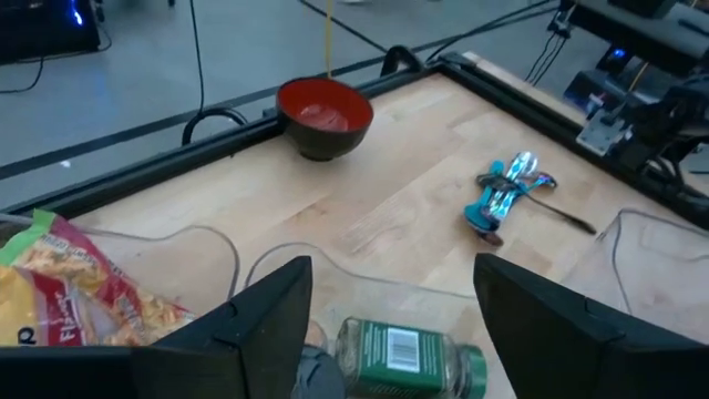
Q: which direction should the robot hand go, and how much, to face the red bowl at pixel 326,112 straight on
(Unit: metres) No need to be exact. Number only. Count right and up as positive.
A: -0.05, 0.01
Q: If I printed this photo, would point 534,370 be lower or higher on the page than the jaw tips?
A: lower
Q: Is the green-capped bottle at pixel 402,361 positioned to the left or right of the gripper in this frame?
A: right
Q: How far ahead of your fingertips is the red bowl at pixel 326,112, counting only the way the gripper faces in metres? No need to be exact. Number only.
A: 0.37
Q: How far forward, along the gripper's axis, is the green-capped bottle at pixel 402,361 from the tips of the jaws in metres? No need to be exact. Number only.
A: 0.10
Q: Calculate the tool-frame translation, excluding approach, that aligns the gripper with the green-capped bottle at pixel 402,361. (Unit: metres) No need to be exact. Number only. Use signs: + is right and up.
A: 0.02, -0.14
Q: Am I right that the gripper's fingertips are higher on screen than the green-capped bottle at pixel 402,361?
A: yes
